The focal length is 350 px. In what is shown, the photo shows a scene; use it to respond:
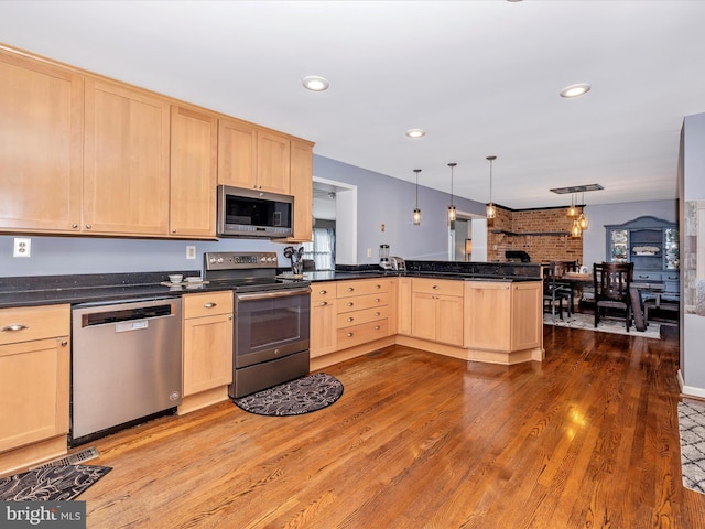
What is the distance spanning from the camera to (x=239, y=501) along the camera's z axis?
1.67 metres

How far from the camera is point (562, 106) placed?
2811mm

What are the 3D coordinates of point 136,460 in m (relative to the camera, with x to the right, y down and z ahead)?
(-1.22, 1.11, 1.99)

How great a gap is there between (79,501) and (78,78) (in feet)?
8.03

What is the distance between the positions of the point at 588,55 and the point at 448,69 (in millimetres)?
807

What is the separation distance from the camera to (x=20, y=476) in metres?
1.83

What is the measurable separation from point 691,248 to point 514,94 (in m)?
2.02

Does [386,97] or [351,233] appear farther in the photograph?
[351,233]

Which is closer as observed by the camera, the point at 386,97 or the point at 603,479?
the point at 603,479

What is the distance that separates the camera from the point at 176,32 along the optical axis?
191cm

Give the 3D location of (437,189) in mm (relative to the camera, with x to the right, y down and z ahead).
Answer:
(1509, -1334, 6211)

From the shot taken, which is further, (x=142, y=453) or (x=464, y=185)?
(x=464, y=185)

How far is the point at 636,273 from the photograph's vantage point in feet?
25.6

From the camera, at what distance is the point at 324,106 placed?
9.31 ft

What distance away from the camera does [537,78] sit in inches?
93.5

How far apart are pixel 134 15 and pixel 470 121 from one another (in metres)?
2.57

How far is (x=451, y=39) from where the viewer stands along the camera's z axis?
1943 mm

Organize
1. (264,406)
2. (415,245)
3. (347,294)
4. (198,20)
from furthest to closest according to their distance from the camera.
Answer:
(415,245), (347,294), (264,406), (198,20)

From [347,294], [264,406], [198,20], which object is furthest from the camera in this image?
[347,294]

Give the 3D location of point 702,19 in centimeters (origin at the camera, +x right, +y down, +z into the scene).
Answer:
(176, -124, 177)

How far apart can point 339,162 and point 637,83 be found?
295cm

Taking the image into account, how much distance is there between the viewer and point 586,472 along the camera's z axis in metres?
1.91

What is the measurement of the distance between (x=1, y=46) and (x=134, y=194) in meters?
1.01
